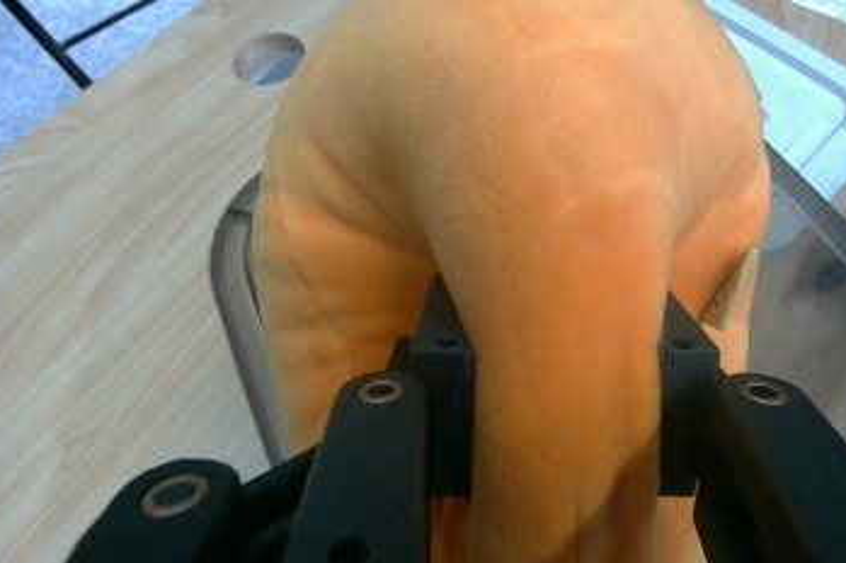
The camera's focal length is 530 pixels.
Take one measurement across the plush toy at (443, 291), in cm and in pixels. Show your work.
True span ≈ 10.8 cm
Endpoints: (260, 291), (752, 291)
Span in the image = 752 - 260 = 492 px
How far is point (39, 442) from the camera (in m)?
0.255
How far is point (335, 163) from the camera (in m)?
0.096
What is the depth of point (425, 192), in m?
0.083
